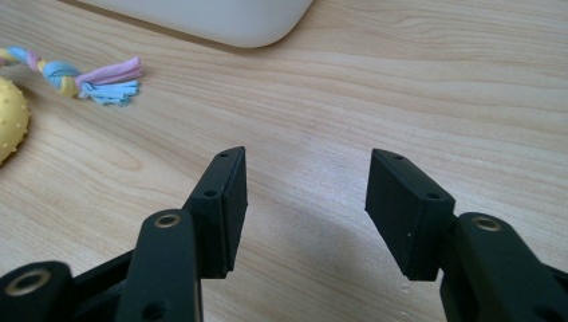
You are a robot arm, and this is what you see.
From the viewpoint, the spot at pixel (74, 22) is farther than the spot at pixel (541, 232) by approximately 8.4 cm.
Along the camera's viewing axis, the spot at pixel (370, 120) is 15.3 cm out.
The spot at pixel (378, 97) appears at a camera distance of 16.0 cm.
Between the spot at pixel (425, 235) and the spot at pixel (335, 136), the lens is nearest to the spot at pixel (425, 235).
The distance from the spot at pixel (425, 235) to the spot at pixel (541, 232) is 9.1 cm.
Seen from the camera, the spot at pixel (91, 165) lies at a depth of 15.1 cm.
